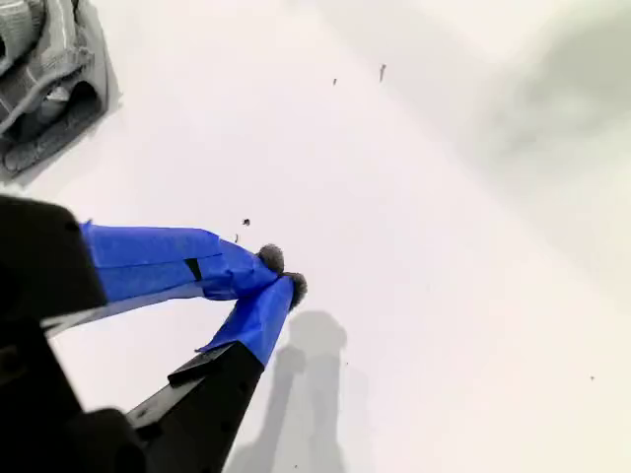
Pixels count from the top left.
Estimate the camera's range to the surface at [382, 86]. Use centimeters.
17.9 cm.
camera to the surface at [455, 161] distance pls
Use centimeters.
About 15.5 cm from the camera.
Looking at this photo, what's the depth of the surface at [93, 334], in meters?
I'd say 0.204 m.
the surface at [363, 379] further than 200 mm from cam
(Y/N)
N
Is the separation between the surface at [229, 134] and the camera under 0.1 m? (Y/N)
N
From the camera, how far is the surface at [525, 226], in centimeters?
About 13.7 cm from the camera.
